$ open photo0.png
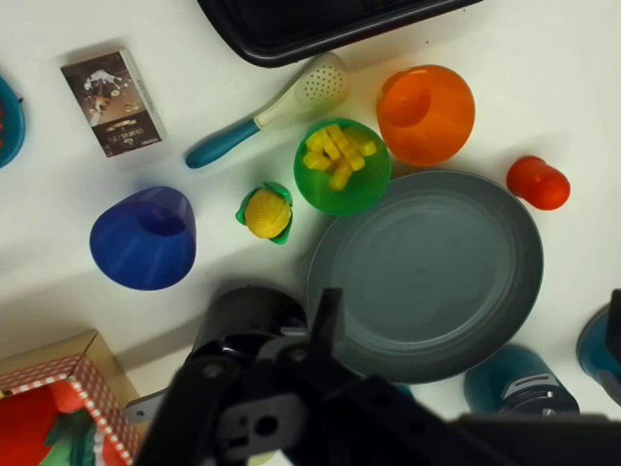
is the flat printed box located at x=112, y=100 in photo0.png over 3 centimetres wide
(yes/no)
Yes.
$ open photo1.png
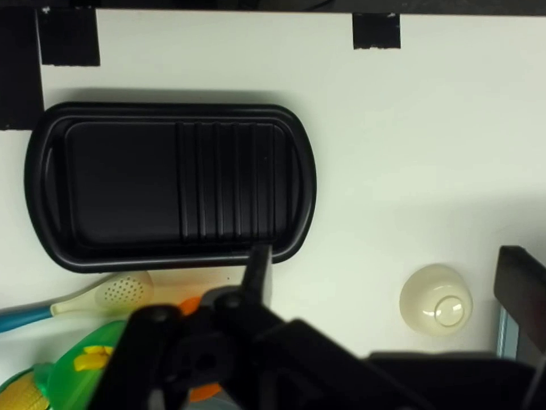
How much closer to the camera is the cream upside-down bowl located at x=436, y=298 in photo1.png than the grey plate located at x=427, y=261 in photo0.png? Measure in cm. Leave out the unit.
8.2
